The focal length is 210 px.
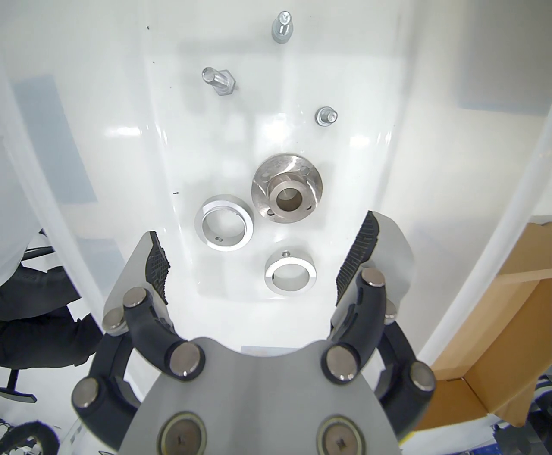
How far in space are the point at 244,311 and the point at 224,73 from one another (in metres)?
0.233

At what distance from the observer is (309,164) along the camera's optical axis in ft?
0.521

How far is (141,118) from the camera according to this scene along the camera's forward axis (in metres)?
0.147

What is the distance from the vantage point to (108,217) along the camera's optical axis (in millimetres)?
188

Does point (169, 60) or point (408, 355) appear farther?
point (169, 60)

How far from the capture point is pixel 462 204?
0.173m

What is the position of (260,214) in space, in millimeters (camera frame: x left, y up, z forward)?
(5, 5, 184)

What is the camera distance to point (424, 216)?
18.0 centimetres

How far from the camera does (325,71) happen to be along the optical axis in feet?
0.426

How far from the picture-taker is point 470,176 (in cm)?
16.1

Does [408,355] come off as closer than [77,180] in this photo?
Yes

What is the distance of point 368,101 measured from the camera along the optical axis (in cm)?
13.7

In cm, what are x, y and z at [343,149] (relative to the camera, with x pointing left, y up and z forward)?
(-5.8, 5.4, 15.3)

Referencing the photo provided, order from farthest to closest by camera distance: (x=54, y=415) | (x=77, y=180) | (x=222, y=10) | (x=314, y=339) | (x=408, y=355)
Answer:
(x=54, y=415)
(x=314, y=339)
(x=77, y=180)
(x=222, y=10)
(x=408, y=355)

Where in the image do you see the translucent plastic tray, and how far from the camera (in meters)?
[365,64], 0.127 meters

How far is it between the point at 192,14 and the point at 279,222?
0.155 metres

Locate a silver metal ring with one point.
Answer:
(290,270)

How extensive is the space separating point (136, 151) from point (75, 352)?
980mm

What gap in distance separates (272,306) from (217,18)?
0.843 feet
